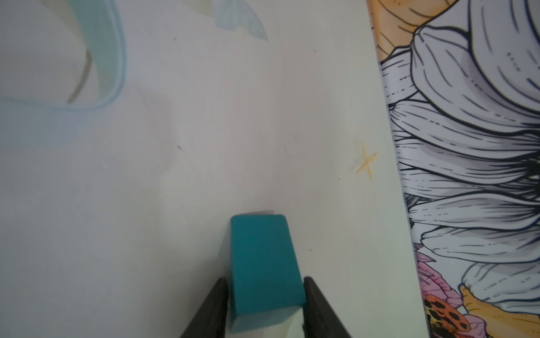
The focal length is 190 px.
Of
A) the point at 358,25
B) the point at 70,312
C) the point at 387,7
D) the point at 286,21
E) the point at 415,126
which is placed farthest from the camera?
the point at 415,126

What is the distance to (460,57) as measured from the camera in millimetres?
169

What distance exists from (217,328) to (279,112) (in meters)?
0.101

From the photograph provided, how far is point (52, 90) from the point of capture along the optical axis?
2.40 inches

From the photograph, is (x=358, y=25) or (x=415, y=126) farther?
(x=415, y=126)

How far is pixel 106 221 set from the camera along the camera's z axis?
0.223 ft

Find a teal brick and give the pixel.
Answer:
(262, 254)

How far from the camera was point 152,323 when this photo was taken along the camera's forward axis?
0.248 feet

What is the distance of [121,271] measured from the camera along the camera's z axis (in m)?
0.070

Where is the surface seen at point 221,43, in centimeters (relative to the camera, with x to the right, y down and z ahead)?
(-2.3, -5.6, 9.4)

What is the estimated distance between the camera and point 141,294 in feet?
0.241

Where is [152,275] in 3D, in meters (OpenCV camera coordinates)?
(-0.048, 0.041, 0.076)

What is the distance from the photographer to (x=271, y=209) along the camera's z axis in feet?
0.362

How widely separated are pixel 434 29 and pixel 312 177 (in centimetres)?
16.6

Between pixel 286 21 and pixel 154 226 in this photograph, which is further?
pixel 286 21

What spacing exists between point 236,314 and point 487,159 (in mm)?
251

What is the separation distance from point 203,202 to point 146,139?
0.034 metres

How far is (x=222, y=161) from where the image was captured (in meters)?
0.094
